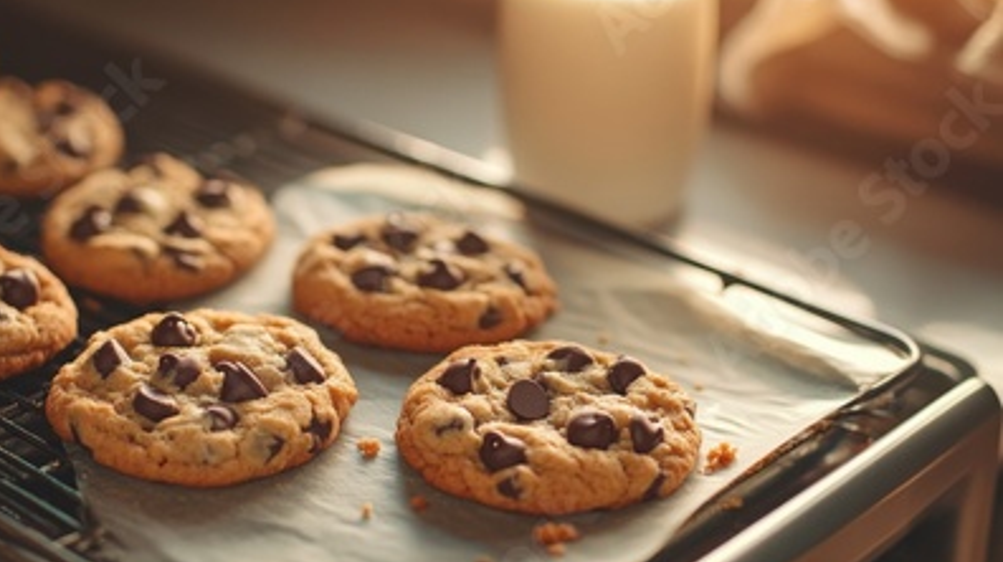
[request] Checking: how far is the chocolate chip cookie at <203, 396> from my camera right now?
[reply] 67.7cm
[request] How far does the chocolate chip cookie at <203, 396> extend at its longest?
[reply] 7.9cm
